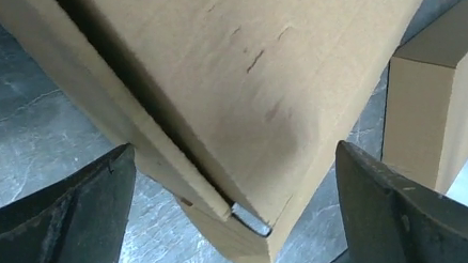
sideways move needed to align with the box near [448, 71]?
Right by 19.1 centimeters.
